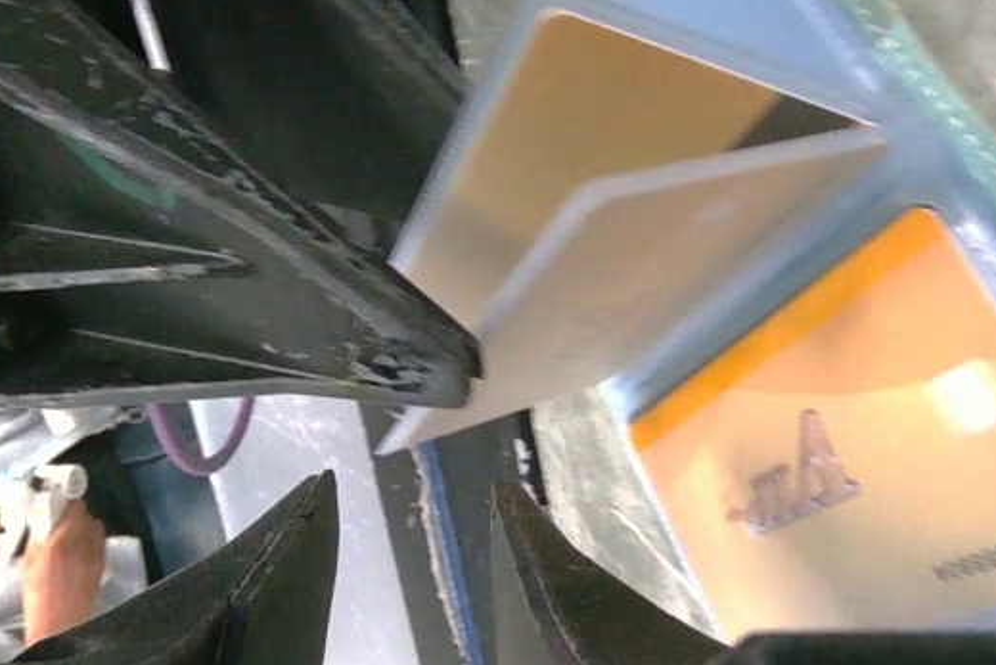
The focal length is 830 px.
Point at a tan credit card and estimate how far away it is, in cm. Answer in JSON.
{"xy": [885, 489], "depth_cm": 13.0}
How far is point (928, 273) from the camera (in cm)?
11.6
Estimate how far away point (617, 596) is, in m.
0.089
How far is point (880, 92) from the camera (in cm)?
12.3
